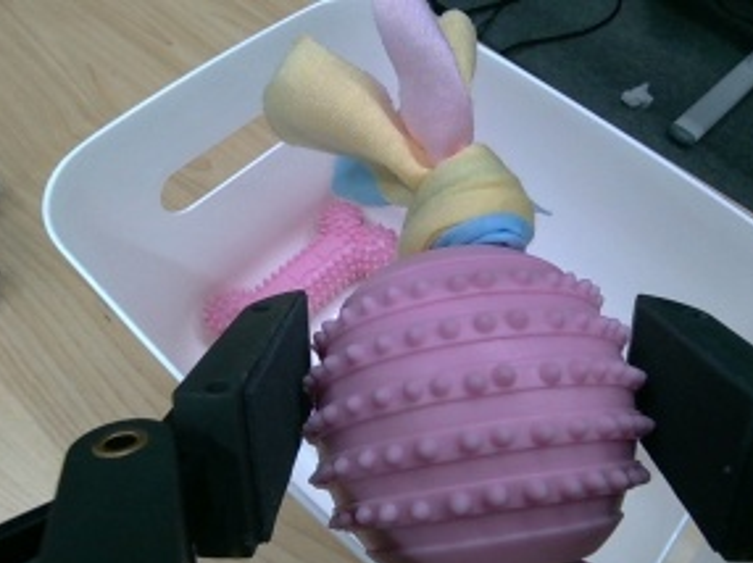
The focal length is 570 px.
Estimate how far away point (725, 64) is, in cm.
147.4
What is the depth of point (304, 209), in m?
0.34
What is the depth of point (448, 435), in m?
0.07
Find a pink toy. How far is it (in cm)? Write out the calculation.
Pixel: (351, 248)
Edge pixels: (213, 330), (370, 224)
Apparent size = sqrt((370 - 213)^2 + (330 - 224)^2) = 189 px
True size: about 10.8 cm
Distance = focal length * true size / apparent size = 570 * 10.8 / 189 = 32.6 cm
